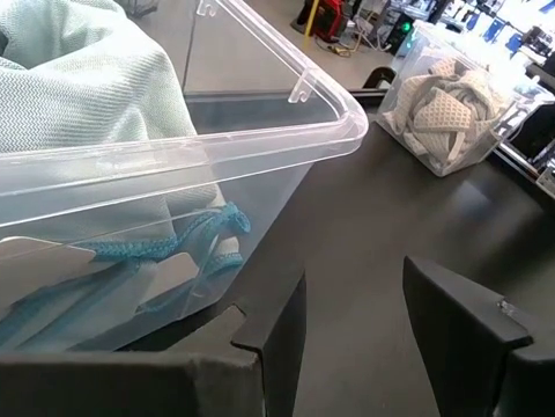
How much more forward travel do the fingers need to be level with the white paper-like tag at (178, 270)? 2.2 inches.
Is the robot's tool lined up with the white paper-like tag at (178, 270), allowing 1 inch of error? No.
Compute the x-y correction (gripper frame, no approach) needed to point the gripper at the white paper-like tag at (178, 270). Left 3.0 inches / down 1.1 inches.
